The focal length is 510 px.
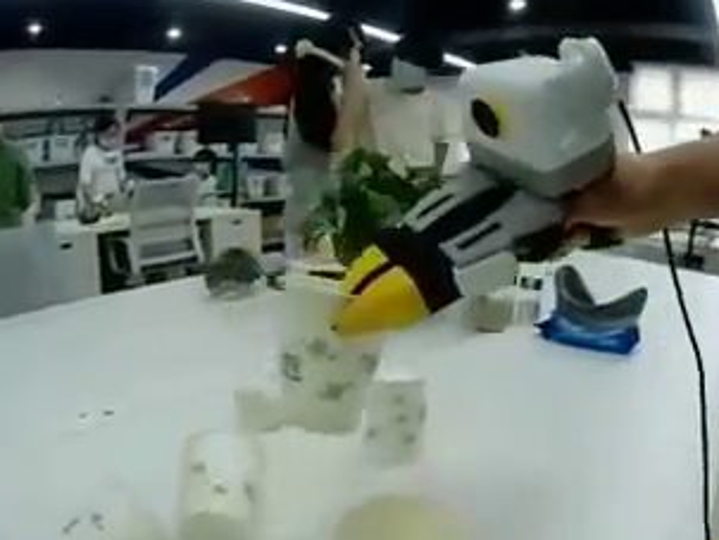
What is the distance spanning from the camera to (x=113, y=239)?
9.639 ft

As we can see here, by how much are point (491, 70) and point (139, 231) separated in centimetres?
284.9

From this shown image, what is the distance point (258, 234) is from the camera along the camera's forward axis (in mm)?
3203

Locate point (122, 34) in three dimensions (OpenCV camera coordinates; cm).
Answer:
(-270.0, -271.0, 478.7)

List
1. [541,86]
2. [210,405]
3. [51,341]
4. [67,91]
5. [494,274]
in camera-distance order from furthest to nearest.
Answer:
[67,91], [51,341], [210,405], [494,274], [541,86]

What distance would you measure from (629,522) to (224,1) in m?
5.78

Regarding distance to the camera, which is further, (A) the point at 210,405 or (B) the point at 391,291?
(A) the point at 210,405

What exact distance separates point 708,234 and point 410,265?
3298mm

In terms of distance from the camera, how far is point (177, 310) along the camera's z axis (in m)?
0.98

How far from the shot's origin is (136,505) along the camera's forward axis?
285mm

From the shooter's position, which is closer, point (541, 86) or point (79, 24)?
point (541, 86)

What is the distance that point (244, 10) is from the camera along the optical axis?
510.7 cm

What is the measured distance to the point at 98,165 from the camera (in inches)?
145.15

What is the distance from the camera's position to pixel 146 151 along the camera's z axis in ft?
17.01

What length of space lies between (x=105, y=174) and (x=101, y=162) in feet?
0.37

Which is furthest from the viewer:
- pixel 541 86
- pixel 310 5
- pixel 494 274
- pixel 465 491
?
pixel 310 5

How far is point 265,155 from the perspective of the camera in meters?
5.41

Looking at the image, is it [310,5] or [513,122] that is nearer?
[513,122]

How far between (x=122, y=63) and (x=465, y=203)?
19.980 feet

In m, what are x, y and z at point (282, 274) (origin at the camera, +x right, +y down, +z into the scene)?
(-0.193, 0.010, 1.244)

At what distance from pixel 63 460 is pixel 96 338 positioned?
0.41 meters

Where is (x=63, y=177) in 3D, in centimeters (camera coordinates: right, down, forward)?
(-303.1, -102.6, 444.8)

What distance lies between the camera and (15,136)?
4.02 meters
